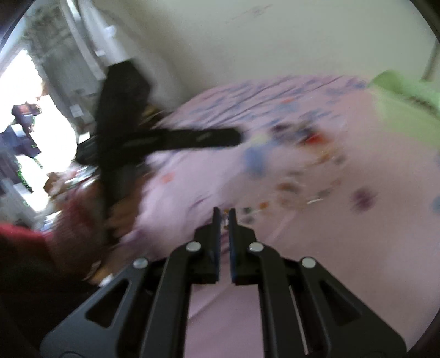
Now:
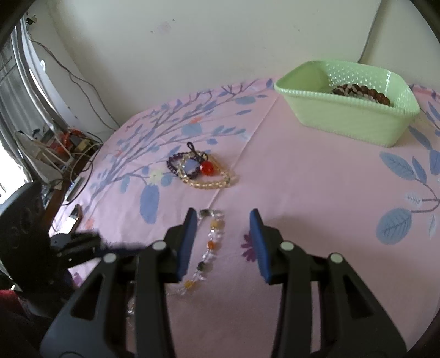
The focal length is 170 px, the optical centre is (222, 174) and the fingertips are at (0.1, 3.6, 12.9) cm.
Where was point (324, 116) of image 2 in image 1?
[401, 119]
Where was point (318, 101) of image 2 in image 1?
[400, 105]
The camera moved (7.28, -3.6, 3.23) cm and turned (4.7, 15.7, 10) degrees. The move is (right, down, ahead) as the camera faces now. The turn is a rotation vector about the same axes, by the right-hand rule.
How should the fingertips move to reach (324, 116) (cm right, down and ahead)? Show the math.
In image 1: (401, 119)
Lens distortion: too large to triangulate
Depth: about 14.8 cm
Right of the camera: about 10.8 cm
Down from the camera: about -6.1 cm
From the fingertips = (right, down, depth) - fingertips = (10.8, -6.1, 14.8) - (0.1, 3.6, 12.9) = (10.7, -9.7, 1.9) cm
Between the fingers? no
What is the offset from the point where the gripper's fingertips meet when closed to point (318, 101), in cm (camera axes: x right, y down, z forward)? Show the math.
In image 1: (400, 105)
Lens distortion: too large to triangulate
Depth: about 13.5 cm
Right of the camera: about 9.4 cm
Down from the camera: about -7.1 cm
From the fingertips = (right, down, depth) - fingertips = (9.4, -7.1, 13.5) - (0.1, 3.6, 12.9) = (9.3, -10.7, 0.6) cm
Between the fingers? no
